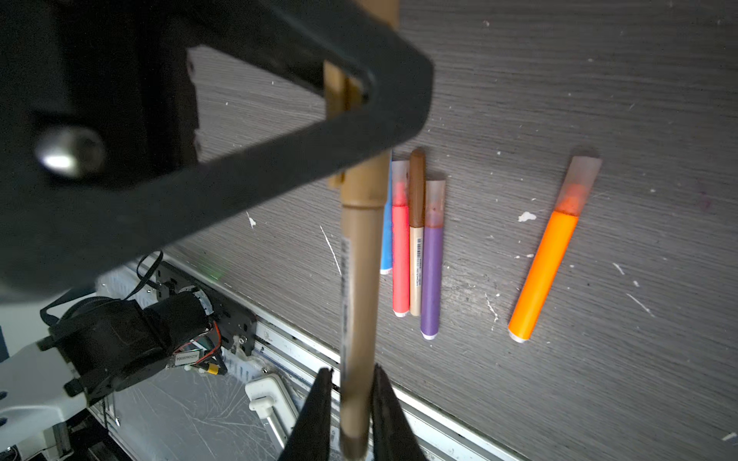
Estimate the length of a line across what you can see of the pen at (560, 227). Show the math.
Real span ≈ 13.1 cm
Opposite edges: (517, 341), (588, 157)
Span in pixels = √((588 - 517)² + (341 - 157)²) = 197 px
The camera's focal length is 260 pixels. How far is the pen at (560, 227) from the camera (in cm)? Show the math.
Depth = focal length × real span / span in pixels = 260 × 13.1 / 197 = 17.3 cm
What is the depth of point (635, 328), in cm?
18.1
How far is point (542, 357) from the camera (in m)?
0.210
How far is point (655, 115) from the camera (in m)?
0.156
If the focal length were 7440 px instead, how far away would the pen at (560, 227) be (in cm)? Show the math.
Depth = focal length × real span / span in pixels = 7440 × 13.1 / 197 = 494.7 cm
